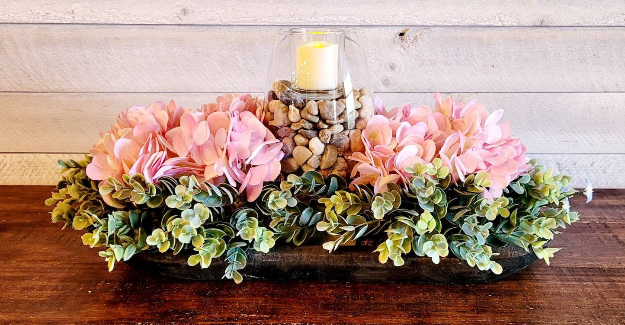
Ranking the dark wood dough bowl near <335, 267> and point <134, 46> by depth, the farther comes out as point <134, 46>.
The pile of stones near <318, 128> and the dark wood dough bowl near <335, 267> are 17.2 centimeters apart.
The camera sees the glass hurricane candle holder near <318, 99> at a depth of 66.2 centimeters.
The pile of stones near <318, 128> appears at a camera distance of 65.7 centimeters.
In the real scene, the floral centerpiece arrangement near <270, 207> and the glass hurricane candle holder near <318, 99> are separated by 14.8 centimeters, point to point.
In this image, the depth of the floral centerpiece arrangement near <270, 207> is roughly 62.9 centimeters.
